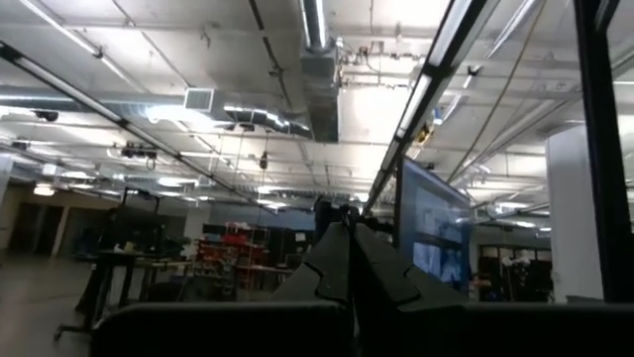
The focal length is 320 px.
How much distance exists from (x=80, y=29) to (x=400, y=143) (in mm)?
3172

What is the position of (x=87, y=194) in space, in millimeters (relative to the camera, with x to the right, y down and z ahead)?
(-3677, 211, 5029)

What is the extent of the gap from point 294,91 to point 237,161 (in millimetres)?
2118

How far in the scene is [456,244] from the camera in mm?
1189

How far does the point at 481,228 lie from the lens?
471.7 centimetres

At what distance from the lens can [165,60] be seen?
320.9 centimetres

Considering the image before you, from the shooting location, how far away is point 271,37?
2.829 meters

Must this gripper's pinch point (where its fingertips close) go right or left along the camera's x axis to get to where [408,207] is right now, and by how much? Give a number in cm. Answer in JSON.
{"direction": "right", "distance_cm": 23.7}

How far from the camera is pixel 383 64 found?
9.608 ft

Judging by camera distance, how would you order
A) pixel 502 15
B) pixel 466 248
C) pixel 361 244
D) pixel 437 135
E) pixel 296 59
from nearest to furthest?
pixel 361 244
pixel 466 248
pixel 502 15
pixel 296 59
pixel 437 135

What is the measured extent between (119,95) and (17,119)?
184.7cm

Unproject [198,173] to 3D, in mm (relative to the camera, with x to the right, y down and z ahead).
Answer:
(-1972, -138, 5212)

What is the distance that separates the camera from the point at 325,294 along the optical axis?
0.062 m

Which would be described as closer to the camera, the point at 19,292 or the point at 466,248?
the point at 466,248

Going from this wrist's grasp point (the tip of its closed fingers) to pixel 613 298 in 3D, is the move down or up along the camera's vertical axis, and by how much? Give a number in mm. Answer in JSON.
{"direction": "down", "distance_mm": 163}

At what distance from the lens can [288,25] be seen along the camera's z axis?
268.2 centimetres

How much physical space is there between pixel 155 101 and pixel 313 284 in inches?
156.22

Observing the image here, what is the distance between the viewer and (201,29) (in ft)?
9.177

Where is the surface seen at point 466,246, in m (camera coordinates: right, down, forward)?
(0.589, 0.261, 1.286)

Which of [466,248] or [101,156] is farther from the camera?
[101,156]

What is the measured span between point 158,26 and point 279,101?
4.600ft

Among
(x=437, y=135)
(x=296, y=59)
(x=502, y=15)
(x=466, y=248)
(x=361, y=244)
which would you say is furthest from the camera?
(x=437, y=135)

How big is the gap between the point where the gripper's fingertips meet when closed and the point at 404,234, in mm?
797

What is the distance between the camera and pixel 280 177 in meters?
5.487

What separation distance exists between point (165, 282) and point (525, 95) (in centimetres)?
465.8

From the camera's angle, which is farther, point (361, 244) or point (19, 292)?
point (19, 292)

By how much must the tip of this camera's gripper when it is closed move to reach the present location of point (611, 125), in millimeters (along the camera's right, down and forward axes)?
(490, -115, 434)
